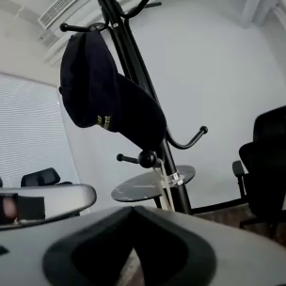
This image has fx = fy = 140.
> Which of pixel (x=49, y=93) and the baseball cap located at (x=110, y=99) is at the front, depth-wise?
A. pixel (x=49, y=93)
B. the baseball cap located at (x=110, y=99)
B
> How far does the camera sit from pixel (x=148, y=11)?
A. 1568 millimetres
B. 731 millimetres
A
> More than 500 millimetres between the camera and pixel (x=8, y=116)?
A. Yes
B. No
A
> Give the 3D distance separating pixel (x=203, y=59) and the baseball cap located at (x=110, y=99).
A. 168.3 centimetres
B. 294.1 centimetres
A
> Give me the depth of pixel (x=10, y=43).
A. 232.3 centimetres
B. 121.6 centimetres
B
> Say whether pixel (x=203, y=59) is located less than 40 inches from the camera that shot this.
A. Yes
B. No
B
